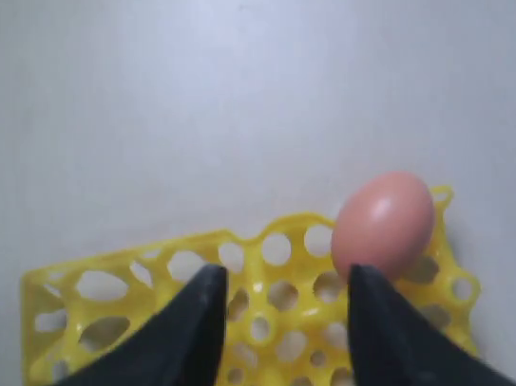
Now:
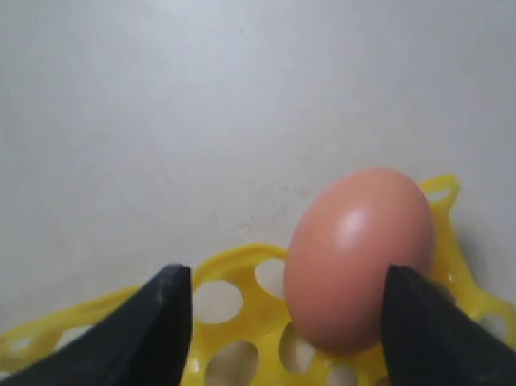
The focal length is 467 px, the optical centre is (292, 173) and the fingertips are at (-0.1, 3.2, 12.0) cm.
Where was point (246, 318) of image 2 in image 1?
[290, 266]
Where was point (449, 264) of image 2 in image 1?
[439, 244]
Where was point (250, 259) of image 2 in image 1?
[303, 223]
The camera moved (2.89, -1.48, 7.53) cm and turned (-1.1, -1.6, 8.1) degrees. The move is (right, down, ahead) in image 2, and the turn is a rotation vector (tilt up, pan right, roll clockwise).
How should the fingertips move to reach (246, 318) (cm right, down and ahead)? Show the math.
Same point in image 1: (290, 266)
Lens distortion: small
Corrected for the turn = (290, 266) rotated by (1.1, 1.6, -8.1) degrees = (315, 255)
Shift in x = 315 - 246 = 69 px
Pixels from centre = 315 - 292 = 23 px
Depth = (focal length · move right - pixels from centre · move ahead) / shift = (467 · 2.89 - 23 · 7.53) / 69 = (1349.63 - 173.19) / 69 = 1176.44 / 69 = 17.0 cm
Right of the camera = (x - centre x) · depth / focal length = (246 - 292) · 17.0 / 467 = -1.7 cm
Down from the camera = (y - centre y) · depth / focal length = (318 - 173) · 17.0 / 467 = 5.3 cm
Offset = (right, down, depth) - fingertips = (-1.7, 5.3, 17.0) - (-0.1, 3.2, 12.0) = (-1.6, 2.1, 5.0) cm
Between the fingers? no
